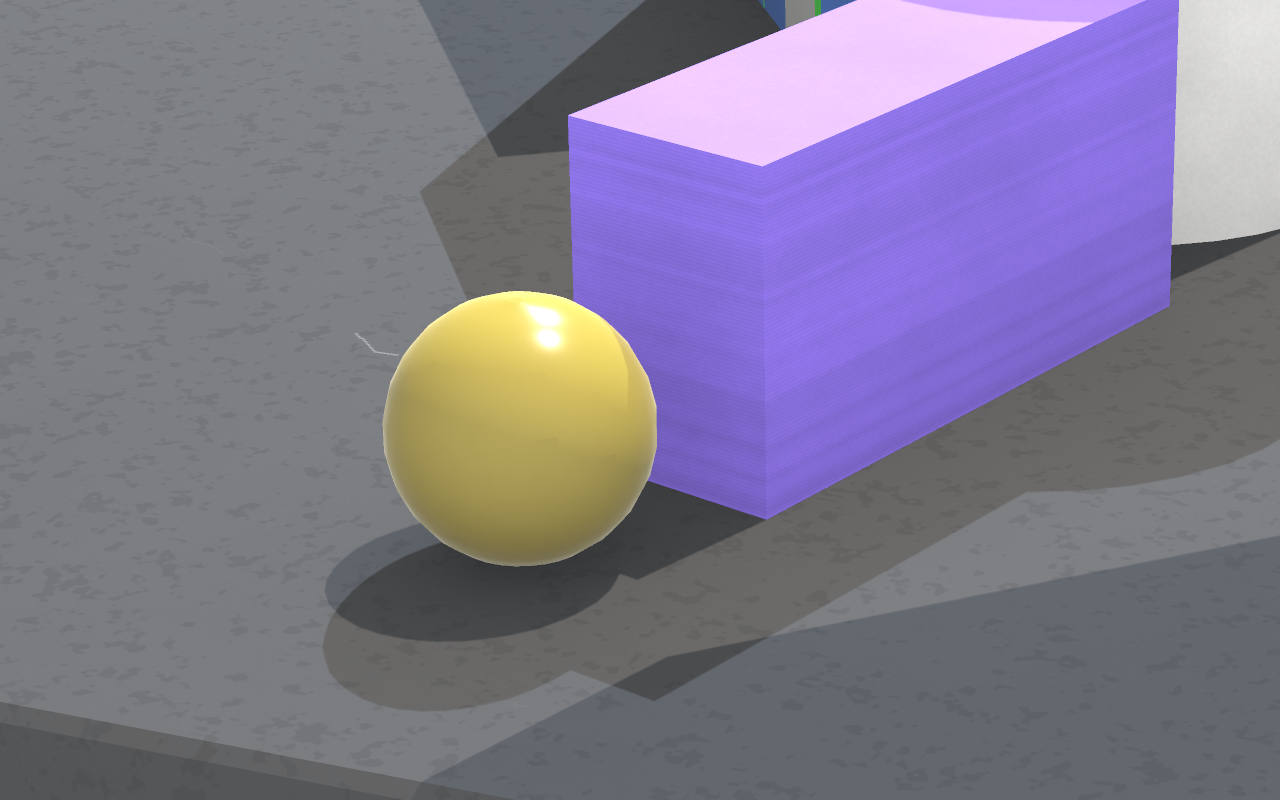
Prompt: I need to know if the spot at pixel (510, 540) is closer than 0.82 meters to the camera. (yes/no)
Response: Yes

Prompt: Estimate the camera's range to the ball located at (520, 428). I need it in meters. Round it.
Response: About 0.57 meters

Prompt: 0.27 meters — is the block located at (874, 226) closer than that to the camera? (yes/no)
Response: No

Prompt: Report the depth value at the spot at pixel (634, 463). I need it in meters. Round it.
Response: About 0.58 meters

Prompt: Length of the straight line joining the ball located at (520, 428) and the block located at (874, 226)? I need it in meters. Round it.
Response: About 0.07 meters

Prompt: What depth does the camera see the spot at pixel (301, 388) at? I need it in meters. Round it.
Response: About 0.66 meters

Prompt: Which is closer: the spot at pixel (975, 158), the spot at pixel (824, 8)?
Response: The spot at pixel (975, 158)

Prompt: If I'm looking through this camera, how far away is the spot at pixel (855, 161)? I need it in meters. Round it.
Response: About 0.60 meters

